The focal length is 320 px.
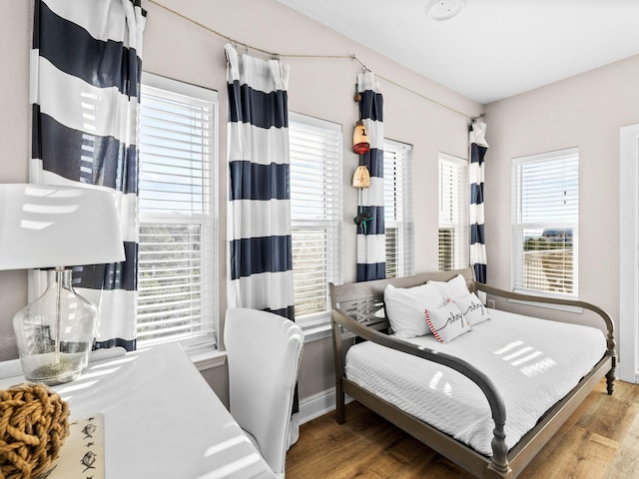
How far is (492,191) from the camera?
3.67 m

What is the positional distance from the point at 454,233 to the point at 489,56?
1.69 meters

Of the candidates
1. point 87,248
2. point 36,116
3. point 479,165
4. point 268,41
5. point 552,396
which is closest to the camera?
point 87,248

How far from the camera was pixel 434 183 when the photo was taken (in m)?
3.19

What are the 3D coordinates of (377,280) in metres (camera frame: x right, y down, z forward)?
(0.46, 0.33, 2.54)

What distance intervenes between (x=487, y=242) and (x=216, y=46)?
3358mm

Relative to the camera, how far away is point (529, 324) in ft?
8.52

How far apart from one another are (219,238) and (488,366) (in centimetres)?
170

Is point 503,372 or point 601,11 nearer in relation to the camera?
point 503,372

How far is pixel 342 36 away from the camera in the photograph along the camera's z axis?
2.44 meters

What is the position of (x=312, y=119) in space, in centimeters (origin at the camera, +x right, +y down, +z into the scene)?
(-5, -85, 227)

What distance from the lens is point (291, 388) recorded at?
1.13 metres

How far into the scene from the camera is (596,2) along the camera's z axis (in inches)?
83.3

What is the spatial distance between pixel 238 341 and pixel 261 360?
21 cm

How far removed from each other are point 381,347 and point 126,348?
1466mm

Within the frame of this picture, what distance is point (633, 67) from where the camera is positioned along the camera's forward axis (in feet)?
8.93

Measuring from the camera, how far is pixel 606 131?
2863mm

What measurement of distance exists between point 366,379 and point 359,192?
134cm

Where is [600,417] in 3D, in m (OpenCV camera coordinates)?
(1.93, 1.22, 2.21)

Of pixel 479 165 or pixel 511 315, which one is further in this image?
pixel 479 165

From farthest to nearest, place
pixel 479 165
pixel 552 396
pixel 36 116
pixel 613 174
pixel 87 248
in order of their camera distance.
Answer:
pixel 479 165, pixel 613 174, pixel 552 396, pixel 36 116, pixel 87 248

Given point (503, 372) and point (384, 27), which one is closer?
point (503, 372)

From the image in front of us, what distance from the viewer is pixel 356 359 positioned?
2090 mm
